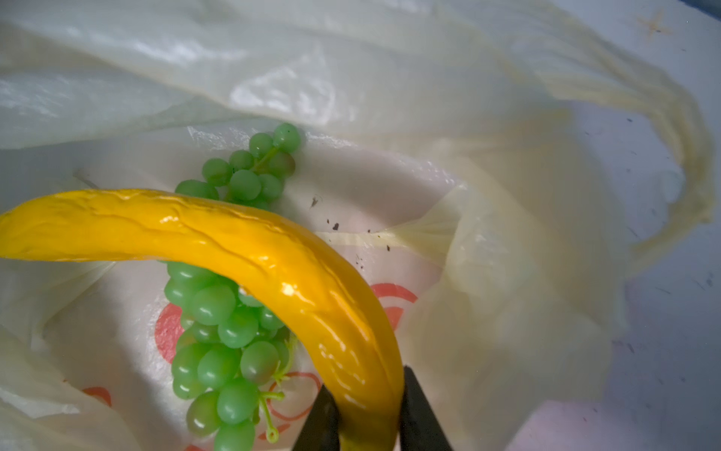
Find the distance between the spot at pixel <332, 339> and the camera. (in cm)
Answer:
Depth: 7.2 cm.
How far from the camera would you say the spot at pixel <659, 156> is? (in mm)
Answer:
It's 191 mm away.
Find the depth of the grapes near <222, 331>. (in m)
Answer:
0.128 m from the camera.
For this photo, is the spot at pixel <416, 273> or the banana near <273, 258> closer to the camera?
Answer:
The banana near <273, 258> is closer to the camera.
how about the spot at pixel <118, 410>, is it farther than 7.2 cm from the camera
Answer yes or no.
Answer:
Yes
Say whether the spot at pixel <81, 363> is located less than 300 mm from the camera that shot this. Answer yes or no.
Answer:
Yes
